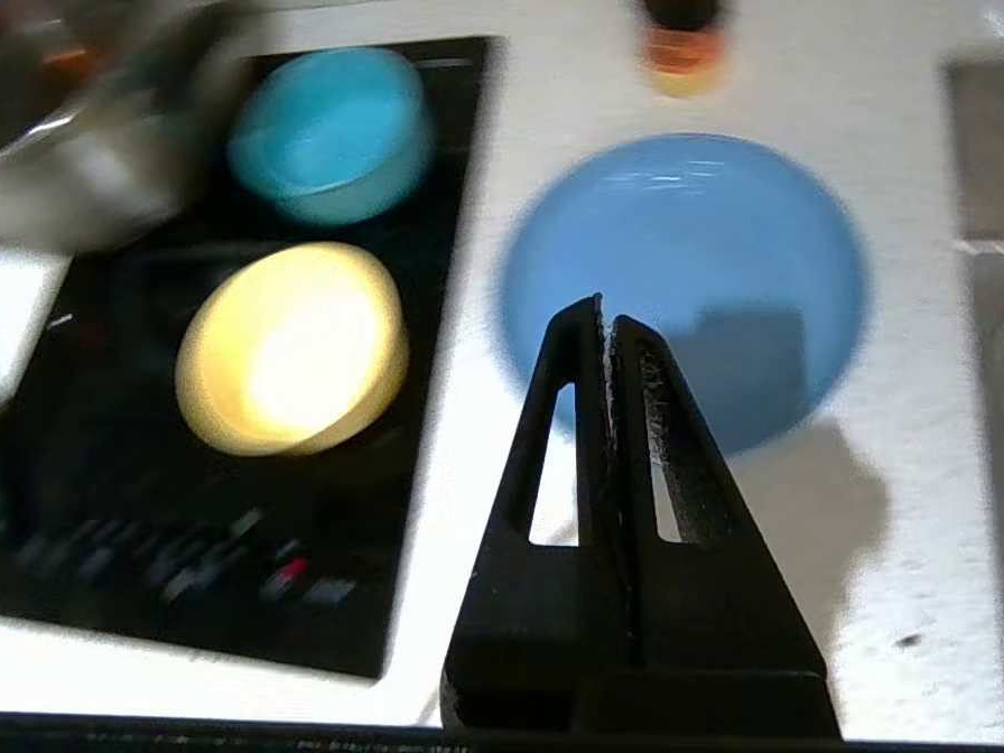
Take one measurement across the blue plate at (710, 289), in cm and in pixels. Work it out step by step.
Actual span ≈ 20.1 cm
Edges: (512, 232), (861, 333)
Span in the image = √((861 - 512)² + (333 - 232)²) = 363 px
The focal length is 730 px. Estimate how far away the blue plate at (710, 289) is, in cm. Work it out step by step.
Depth = focal length · actual span / span in the image = 730 · 20.1 / 363 = 40.4 cm
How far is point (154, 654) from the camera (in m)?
0.405
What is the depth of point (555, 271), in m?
0.431
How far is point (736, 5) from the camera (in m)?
0.486
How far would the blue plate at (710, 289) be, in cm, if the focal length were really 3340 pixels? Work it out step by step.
Depth = focal length · actual span / span in the image = 3340 · 20.1 / 363 = 184.9 cm
